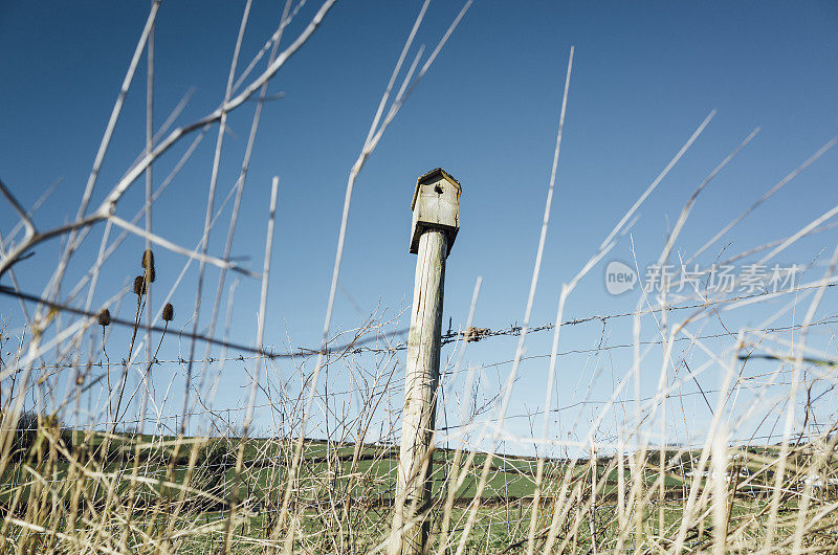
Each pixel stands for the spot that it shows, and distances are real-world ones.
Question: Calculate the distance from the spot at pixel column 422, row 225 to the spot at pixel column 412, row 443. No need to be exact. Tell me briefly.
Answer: Straight line: 0.6 meters.

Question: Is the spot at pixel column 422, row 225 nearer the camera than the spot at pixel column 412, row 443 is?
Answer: no

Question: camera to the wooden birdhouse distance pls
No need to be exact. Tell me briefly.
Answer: Depth: 1.7 meters.

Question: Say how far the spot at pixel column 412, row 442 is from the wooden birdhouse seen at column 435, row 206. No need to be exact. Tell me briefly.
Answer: Straight line: 0.7 meters.

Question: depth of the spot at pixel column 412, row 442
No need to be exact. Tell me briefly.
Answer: It's 1.4 meters away.

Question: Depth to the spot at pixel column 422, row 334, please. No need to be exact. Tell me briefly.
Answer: About 1.6 meters.

